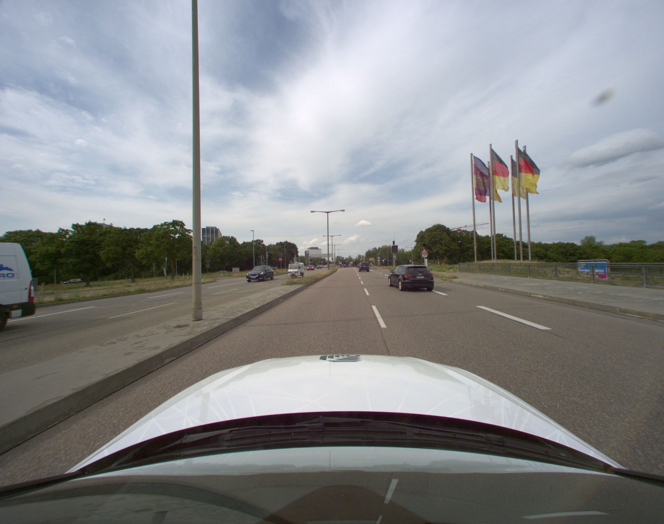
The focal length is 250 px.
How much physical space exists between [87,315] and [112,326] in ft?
11.7

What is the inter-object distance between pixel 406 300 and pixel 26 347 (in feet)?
34.0

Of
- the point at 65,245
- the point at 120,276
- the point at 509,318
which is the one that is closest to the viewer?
the point at 509,318

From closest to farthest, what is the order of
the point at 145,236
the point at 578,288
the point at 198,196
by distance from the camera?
the point at 198,196 → the point at 578,288 → the point at 145,236

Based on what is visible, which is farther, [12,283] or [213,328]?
[12,283]

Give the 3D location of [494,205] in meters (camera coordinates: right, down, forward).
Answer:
(24.74, -8.54, 38.90)

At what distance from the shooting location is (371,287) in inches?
613

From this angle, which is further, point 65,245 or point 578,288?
point 65,245

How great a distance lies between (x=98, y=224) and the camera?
50900mm

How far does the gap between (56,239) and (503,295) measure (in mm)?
72810

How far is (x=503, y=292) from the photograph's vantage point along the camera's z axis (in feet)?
40.4

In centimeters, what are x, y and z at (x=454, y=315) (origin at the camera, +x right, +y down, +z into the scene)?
(335, 154, 709)

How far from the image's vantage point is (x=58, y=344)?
5123mm

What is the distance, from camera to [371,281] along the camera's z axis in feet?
68.2

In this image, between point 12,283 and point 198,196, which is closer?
point 198,196

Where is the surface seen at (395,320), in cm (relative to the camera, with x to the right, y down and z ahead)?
(156, 156, 658)

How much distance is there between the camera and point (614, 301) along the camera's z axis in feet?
26.0

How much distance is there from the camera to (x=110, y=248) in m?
43.8

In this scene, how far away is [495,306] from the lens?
8.38m

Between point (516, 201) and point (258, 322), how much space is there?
51167mm

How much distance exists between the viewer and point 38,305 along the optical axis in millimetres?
7615

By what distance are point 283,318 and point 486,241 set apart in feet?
285

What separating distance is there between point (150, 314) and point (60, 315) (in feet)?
13.4
